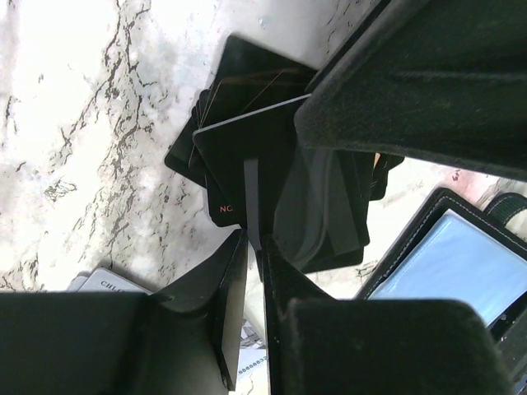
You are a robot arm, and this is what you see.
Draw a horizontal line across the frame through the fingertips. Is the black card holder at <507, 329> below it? Yes.
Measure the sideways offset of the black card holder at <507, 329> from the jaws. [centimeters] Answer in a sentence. For the fingers to line up with the black card holder at <507, 329>, the hand should shift 19.1 centimeters to the right.
